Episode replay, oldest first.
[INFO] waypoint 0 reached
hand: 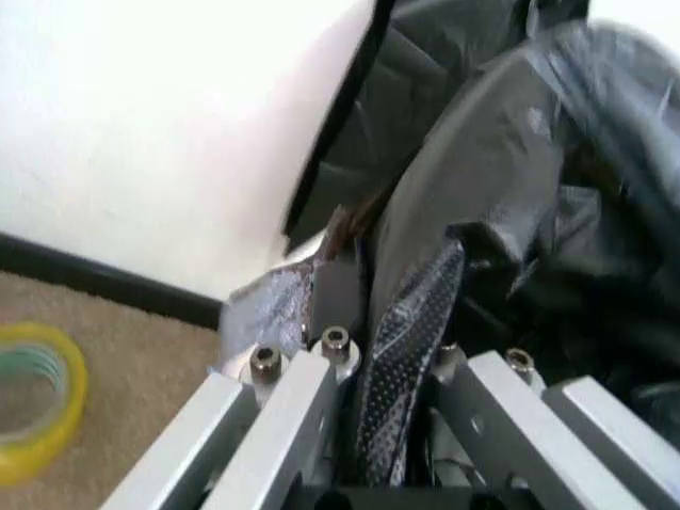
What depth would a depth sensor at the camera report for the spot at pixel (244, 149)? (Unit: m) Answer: Roughly 0.406m.
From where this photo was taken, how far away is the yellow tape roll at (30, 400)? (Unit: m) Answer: Roughly 0.385m.
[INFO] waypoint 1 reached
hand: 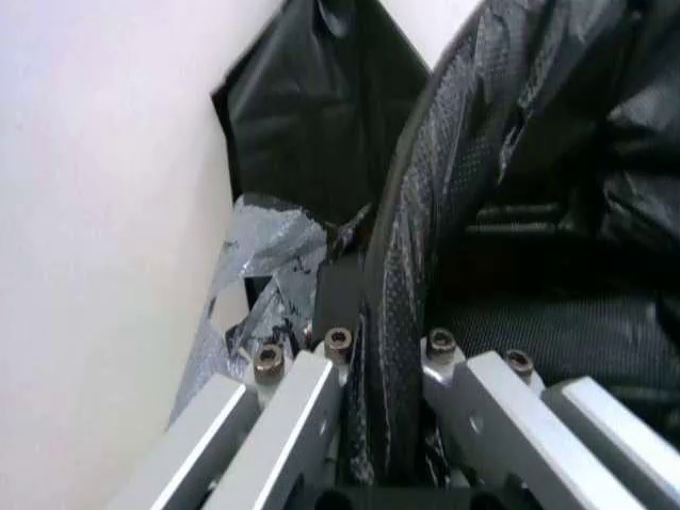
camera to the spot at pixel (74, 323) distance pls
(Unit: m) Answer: Roughly 0.355m.
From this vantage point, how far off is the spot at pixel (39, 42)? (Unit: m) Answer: Roughly 0.294m.
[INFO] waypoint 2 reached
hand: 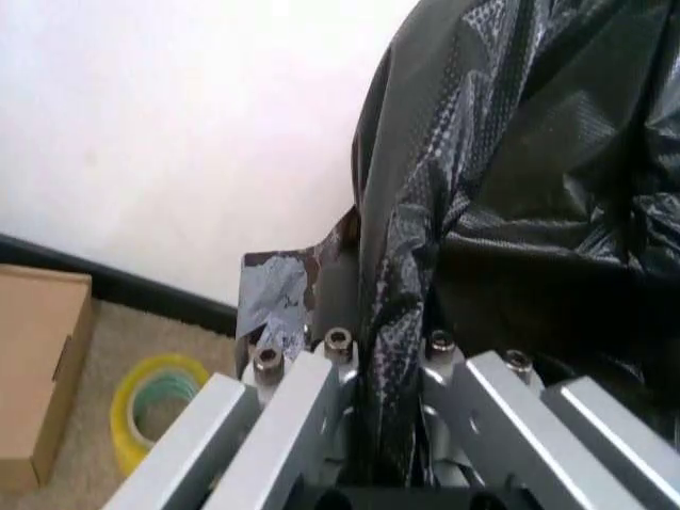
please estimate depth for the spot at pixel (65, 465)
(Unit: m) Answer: Roughly 0.385m.
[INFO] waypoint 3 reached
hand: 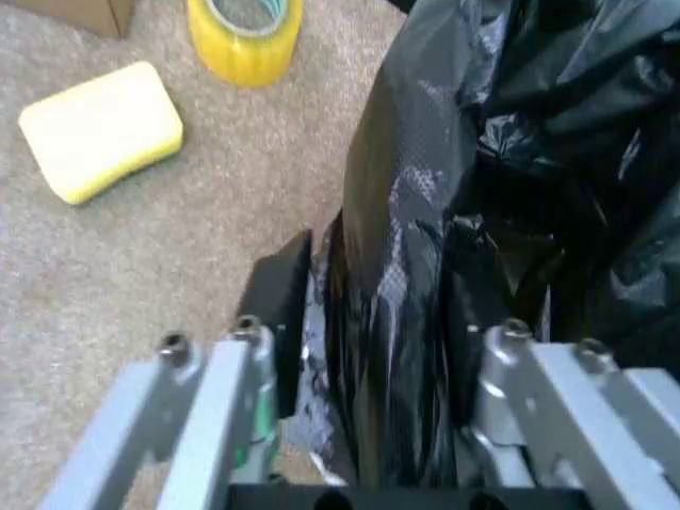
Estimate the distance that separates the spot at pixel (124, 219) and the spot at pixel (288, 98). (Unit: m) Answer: Roughly 0.198m.
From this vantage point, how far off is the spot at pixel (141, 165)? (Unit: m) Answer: Roughly 0.314m.
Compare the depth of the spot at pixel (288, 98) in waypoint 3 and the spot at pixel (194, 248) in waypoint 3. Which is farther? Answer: The spot at pixel (288, 98) in waypoint 3.
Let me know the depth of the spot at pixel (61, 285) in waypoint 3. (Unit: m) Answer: Roughly 0.284m.
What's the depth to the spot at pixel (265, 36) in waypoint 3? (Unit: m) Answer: Roughly 0.358m.
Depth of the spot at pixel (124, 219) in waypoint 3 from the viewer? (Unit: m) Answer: Roughly 0.313m.
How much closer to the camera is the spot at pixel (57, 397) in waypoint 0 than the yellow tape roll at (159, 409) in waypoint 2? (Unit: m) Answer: 0.062m.
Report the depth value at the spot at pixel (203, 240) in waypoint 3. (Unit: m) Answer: Roughly 0.336m.
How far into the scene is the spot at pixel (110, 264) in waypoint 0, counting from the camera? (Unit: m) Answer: Roughly 0.464m.
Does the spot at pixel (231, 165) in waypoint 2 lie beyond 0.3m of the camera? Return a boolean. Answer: True
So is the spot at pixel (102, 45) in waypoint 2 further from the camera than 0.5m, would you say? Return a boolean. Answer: False
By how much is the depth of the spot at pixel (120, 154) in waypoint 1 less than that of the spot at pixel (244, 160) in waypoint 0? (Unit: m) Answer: 0.068m.
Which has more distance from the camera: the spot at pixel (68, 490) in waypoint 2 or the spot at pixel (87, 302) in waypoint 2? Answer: The spot at pixel (87, 302) in waypoint 2.
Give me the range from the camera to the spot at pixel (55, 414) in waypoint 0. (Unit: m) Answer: Roughly 0.364m.
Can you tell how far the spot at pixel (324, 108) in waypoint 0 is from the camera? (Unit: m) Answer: Roughly 0.392m.
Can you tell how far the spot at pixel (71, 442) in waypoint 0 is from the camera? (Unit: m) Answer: Roughly 0.392m.
